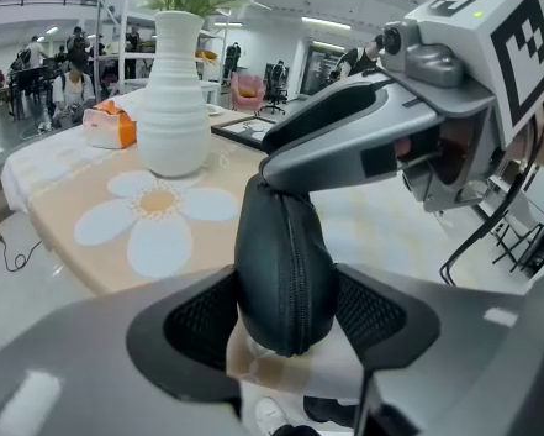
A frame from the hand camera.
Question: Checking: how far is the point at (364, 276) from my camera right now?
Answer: around 9.3 centimetres

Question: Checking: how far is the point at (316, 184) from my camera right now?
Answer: around 9.2 centimetres

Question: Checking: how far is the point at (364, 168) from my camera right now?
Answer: around 7.9 centimetres

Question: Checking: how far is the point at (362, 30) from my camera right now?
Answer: around 287.0 centimetres

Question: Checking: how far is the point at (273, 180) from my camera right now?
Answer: around 10.2 centimetres

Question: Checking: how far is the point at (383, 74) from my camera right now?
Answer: around 9.4 centimetres

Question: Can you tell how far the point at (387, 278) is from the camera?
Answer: around 8.5 centimetres

